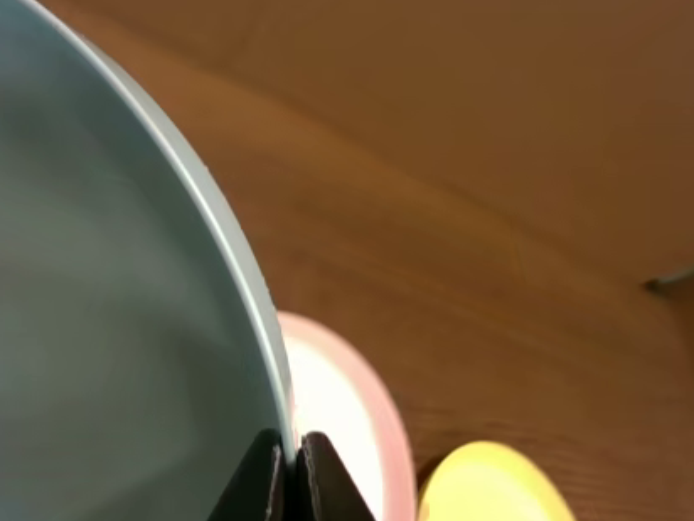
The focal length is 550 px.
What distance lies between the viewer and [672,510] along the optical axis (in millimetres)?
563

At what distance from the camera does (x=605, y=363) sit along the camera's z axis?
0.62m

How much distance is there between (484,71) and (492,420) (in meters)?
0.29

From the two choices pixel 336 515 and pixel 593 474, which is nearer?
pixel 336 515

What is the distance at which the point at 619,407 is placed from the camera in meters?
0.59

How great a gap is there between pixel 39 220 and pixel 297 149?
365mm

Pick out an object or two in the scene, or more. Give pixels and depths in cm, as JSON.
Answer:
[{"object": "white plate", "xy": [349, 418], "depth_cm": 33.9}, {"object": "yellow-green plate", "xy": [496, 508], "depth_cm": 40.9}]

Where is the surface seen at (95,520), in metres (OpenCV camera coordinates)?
(-0.062, 0.064, 0.128)

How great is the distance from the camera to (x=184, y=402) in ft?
0.37

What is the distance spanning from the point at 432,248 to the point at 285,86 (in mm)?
199

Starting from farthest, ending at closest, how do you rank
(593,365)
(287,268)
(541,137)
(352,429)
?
(593,365), (541,137), (287,268), (352,429)

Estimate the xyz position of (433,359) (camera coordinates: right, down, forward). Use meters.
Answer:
(0.068, 0.080, 0.450)

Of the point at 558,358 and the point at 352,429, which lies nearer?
the point at 352,429

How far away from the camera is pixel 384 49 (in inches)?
18.00

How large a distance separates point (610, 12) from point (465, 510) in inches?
15.37

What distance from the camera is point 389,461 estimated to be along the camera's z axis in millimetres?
338

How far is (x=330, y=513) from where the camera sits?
64mm

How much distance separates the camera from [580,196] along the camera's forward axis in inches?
24.52
